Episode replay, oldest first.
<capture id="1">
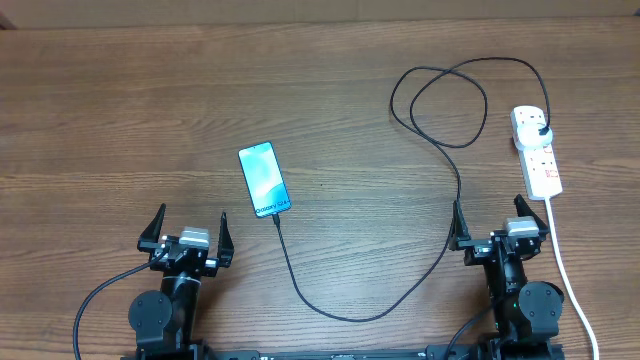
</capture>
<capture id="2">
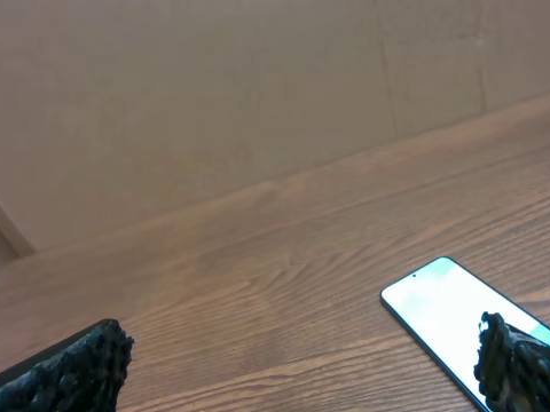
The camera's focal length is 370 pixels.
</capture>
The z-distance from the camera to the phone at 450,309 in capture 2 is 27.8 centimetres.
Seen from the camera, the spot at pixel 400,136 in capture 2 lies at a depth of 60.1 centimetres.
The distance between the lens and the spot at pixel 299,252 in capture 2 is 42.6 centimetres.
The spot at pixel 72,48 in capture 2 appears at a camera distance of 54.5 centimetres.
